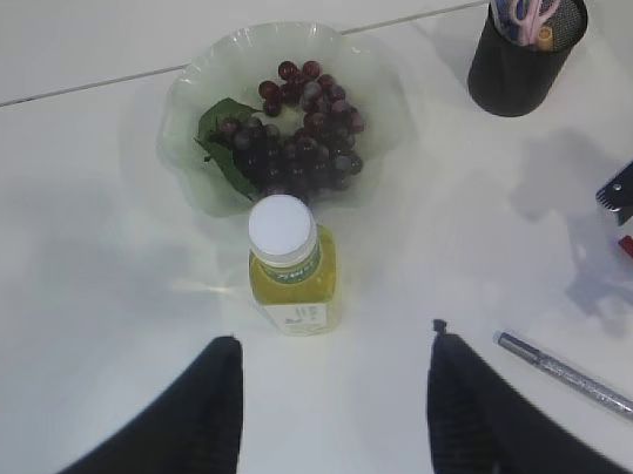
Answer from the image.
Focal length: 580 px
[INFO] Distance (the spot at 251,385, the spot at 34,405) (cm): 18.9
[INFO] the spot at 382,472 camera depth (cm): 47.0
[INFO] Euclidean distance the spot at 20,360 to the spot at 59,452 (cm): 9.0
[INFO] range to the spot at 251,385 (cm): 50.2
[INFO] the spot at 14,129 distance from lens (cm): 61.0
